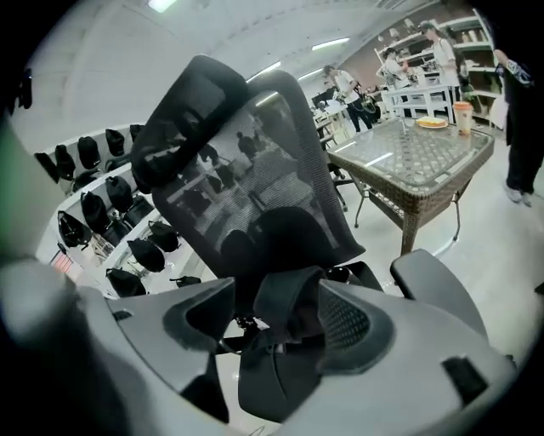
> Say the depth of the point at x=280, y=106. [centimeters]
around 21.3 centimeters
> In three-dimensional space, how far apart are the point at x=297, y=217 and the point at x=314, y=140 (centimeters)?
around 16.9 centimeters
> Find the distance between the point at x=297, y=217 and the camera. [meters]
around 0.295 meters
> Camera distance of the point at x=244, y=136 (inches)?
around 10.0 inches
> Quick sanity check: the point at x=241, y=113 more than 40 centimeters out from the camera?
no
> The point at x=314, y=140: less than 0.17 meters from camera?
no
